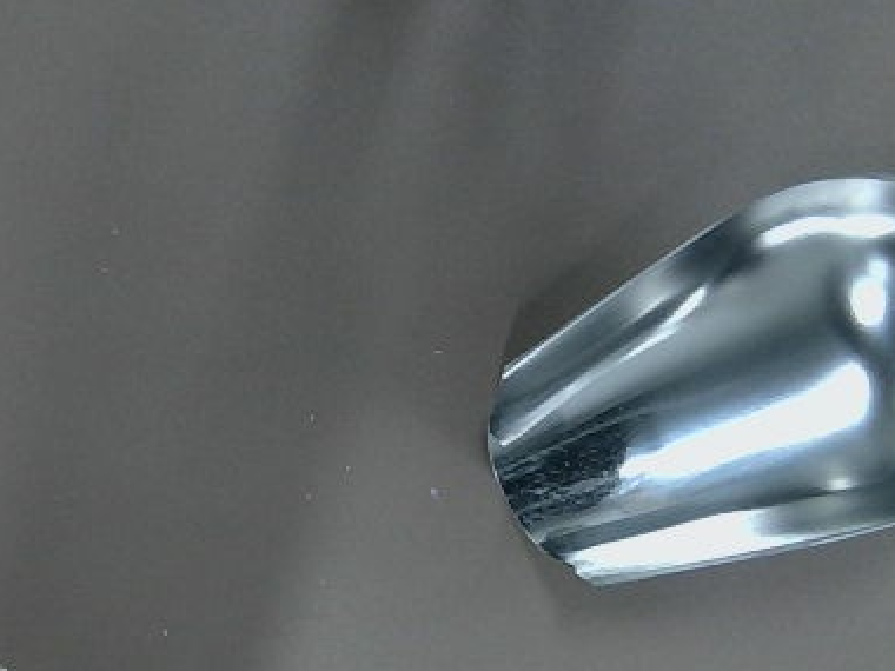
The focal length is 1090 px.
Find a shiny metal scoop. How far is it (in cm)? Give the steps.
Position in the image: (773, 384)
Edge pixels: (790, 188), (860, 535)
Size in pixels = √((860 - 790)² + (535 - 188)²) = 354 px
True size ≈ 10.1 cm
Depth = focal length × true size / size in pixels = 1090 × 10.1 / 354 = 31.1 cm
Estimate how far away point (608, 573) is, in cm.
32.5
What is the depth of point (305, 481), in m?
0.333
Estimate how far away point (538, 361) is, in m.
0.326
